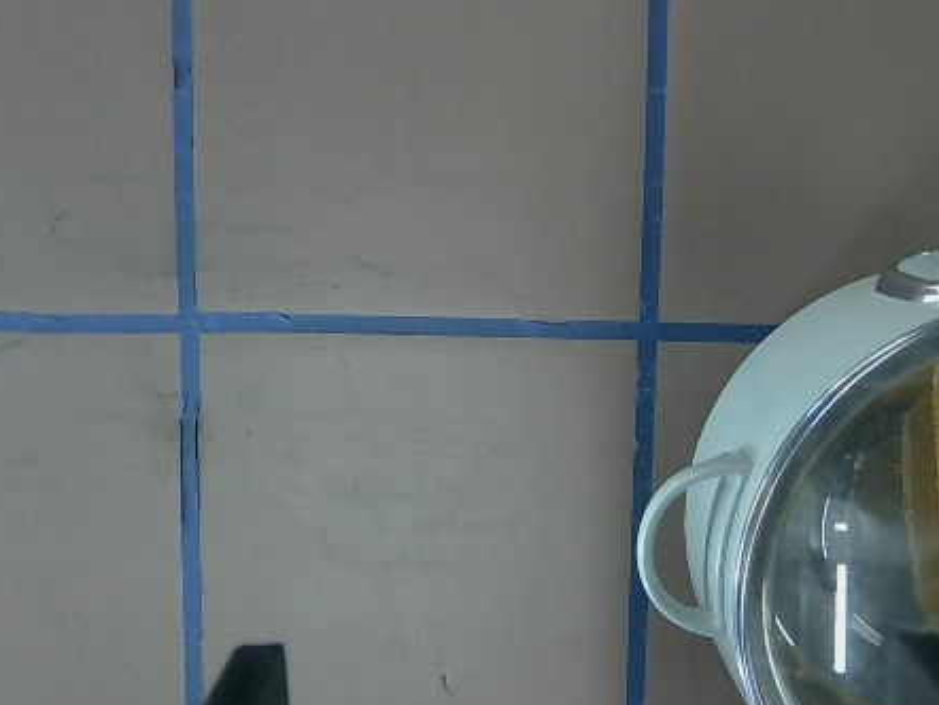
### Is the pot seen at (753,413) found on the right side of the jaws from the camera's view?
Yep

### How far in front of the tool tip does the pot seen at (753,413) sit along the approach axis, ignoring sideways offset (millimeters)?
249 millimeters along the approach axis.

